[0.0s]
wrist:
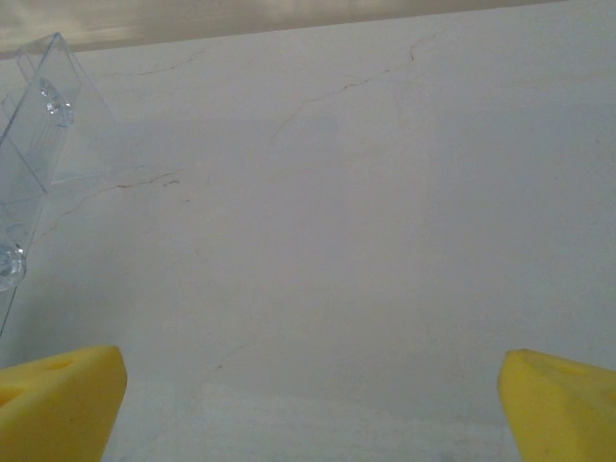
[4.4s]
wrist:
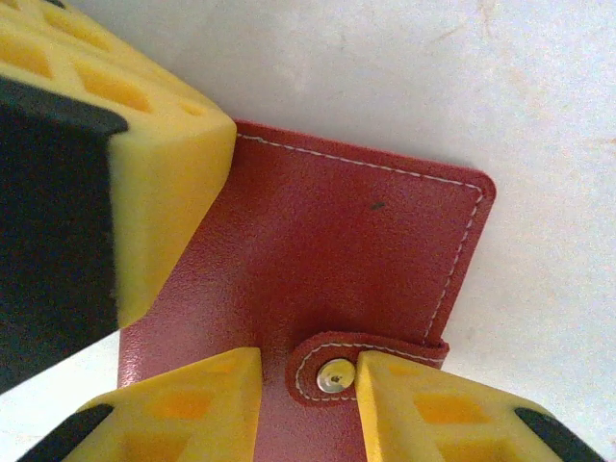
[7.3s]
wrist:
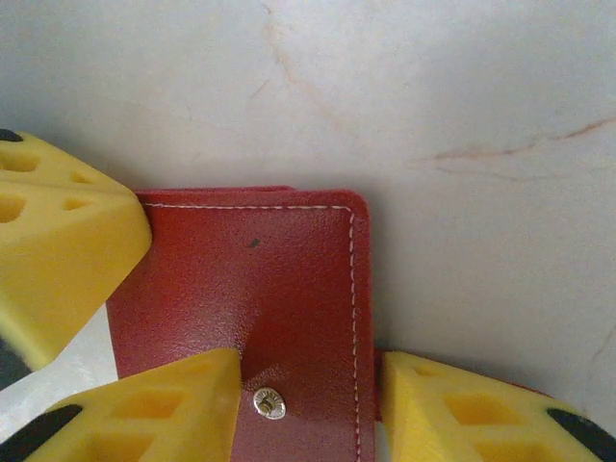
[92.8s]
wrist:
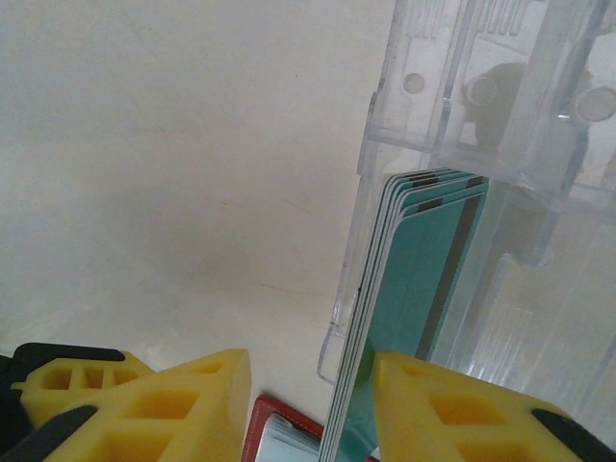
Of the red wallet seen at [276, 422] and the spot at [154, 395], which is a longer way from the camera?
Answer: The red wallet seen at [276, 422].
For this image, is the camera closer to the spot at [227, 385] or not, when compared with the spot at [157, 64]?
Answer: Yes.
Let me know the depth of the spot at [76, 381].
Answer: 0.14 m.
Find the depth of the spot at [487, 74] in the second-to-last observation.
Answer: 0.07 m.
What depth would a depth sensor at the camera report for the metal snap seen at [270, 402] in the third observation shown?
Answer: 0.10 m.
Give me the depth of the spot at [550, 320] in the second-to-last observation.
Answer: 0.07 m.
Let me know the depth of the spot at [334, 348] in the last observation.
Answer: 0.19 m.
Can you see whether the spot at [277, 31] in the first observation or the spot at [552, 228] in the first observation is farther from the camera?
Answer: The spot at [277, 31] in the first observation.
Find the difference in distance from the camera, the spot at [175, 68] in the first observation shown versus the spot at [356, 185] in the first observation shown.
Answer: 0.15 m.
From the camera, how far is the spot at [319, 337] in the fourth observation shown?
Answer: 0.19 m.
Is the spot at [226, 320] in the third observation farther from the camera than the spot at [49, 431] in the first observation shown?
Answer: Yes.
